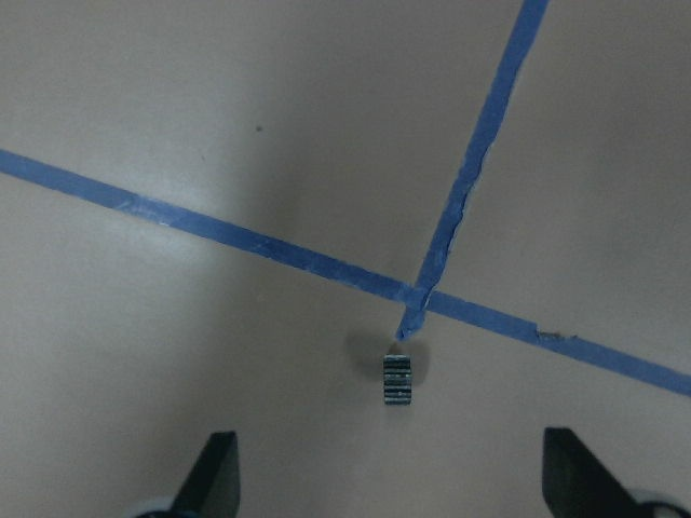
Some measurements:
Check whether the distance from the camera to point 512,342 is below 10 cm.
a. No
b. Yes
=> a
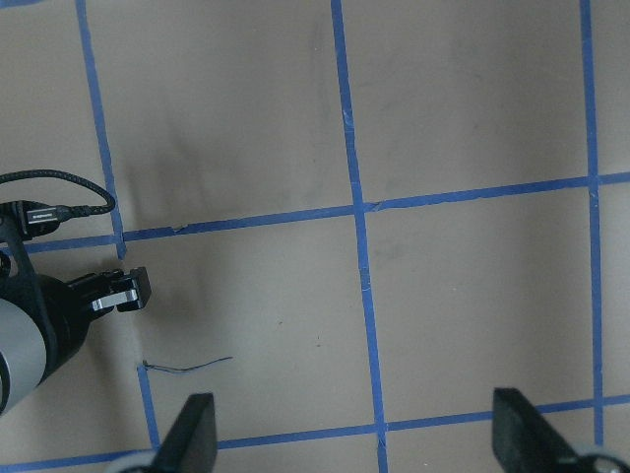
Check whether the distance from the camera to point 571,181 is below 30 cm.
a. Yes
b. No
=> b
